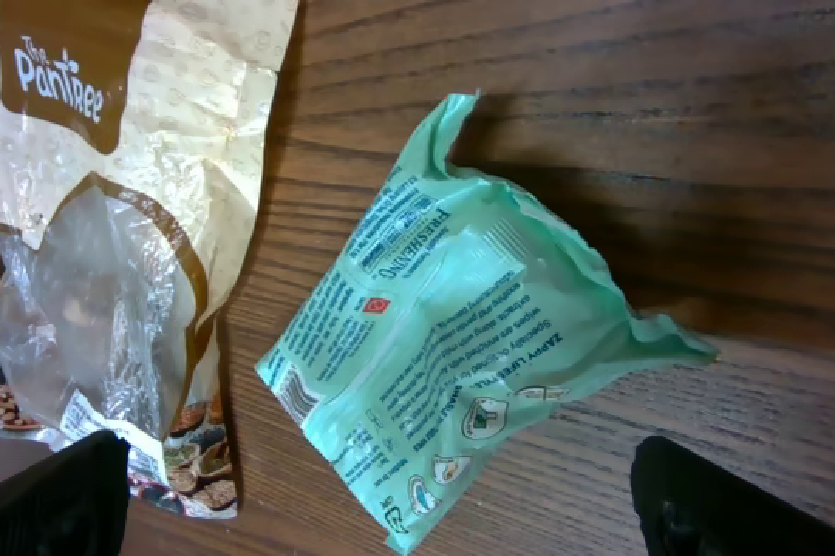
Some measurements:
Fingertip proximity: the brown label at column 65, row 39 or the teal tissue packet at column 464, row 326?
closer: the teal tissue packet
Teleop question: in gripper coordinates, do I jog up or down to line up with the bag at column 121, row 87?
In gripper coordinates, pointing straight at the bag at column 121, row 87 requires the gripper to move up.
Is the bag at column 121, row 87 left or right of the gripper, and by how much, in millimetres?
It comes to 81 mm left.
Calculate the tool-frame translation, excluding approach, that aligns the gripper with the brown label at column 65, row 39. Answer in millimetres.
The gripper should go 103 mm left and 74 mm up.
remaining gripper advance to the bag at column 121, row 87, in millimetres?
The bag at column 121, row 87: 85 mm.
